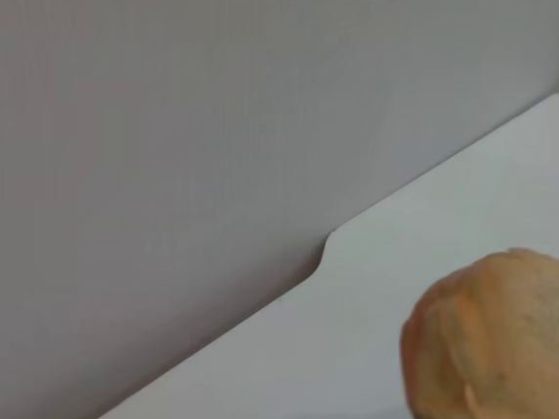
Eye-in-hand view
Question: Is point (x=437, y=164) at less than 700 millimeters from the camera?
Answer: yes

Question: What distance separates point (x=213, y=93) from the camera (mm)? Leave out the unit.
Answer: 299

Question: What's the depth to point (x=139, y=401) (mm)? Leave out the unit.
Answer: 332

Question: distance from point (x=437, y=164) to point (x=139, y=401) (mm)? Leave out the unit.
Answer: 336

